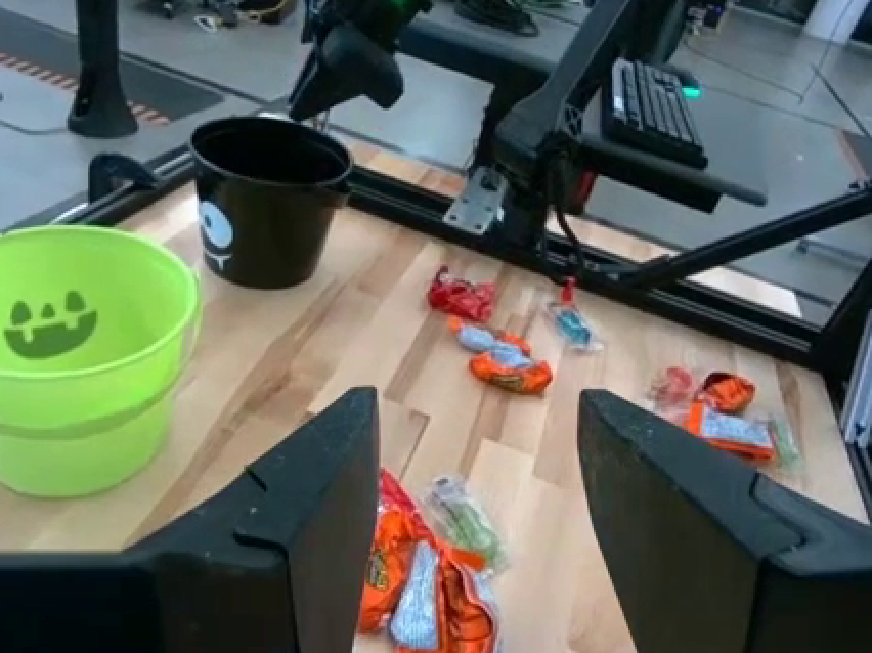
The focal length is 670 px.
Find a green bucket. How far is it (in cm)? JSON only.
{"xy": [54, 314], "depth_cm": 45.1}
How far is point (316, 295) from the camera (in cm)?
62.7
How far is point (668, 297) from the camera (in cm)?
73.1
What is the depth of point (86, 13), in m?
2.373
